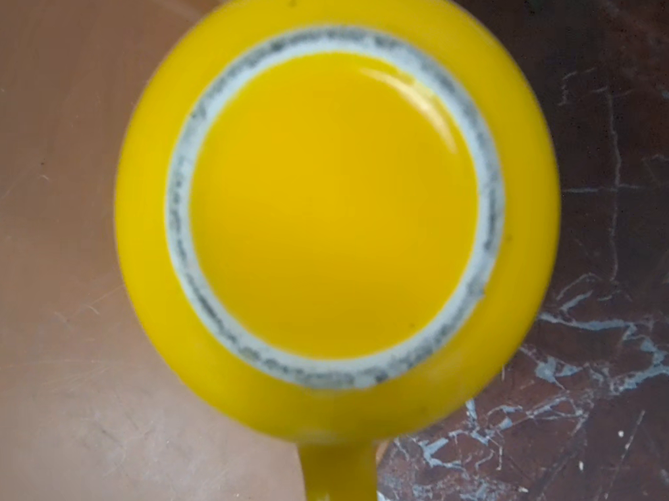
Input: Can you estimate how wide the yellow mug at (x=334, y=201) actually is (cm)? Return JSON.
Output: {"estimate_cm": 7.3}
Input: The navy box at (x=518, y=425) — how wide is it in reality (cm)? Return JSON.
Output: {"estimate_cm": null}
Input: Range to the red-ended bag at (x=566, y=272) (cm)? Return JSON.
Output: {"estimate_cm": null}
